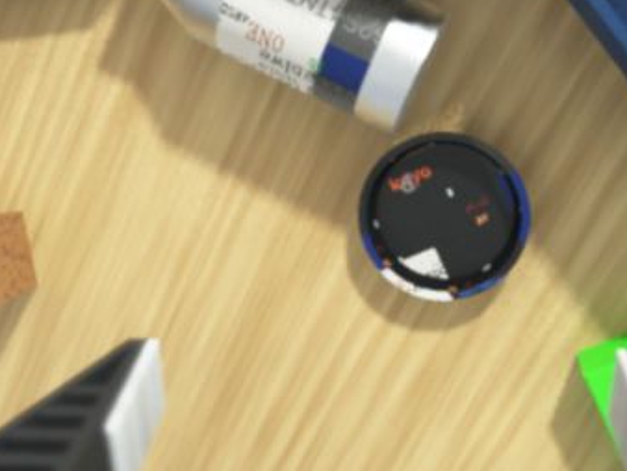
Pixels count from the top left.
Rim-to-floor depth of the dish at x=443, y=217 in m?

0.010

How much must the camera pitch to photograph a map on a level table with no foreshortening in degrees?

19

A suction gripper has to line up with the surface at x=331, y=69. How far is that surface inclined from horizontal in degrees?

25

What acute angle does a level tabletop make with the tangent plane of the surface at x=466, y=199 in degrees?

0

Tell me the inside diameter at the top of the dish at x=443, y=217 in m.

0.059

